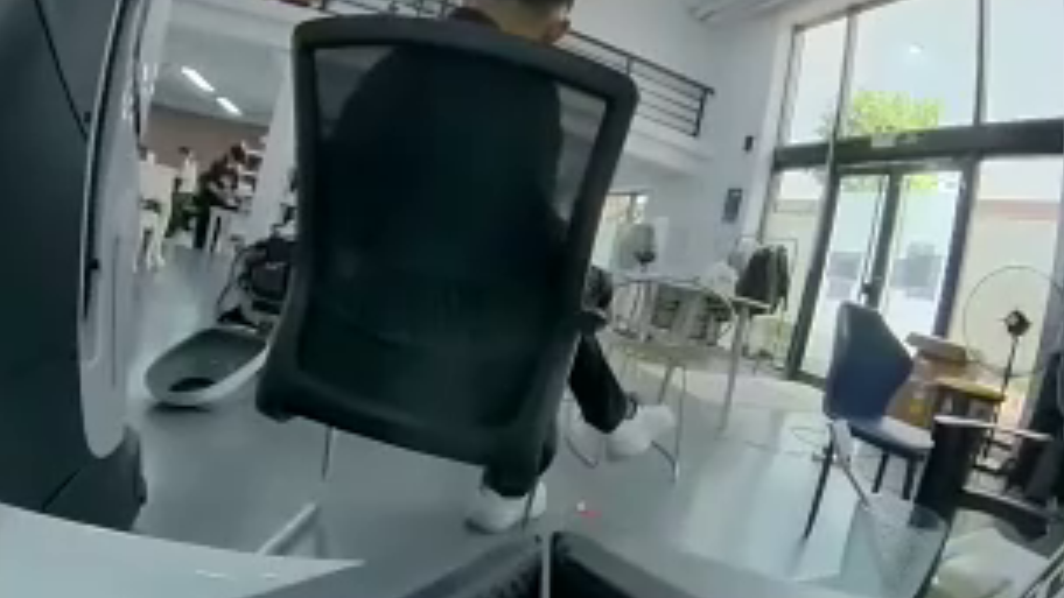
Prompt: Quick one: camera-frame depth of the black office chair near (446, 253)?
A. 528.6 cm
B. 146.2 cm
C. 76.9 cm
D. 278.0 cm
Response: C

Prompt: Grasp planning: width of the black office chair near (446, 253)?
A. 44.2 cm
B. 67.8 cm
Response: A

